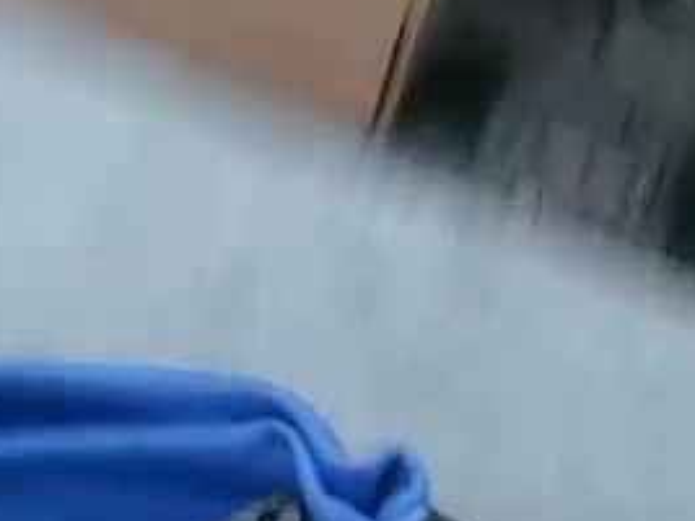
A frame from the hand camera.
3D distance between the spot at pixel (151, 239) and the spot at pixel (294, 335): 5.4 centimeters.
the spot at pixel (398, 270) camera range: 37.7 centimeters.
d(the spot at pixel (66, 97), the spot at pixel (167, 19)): 87.1 centimeters.
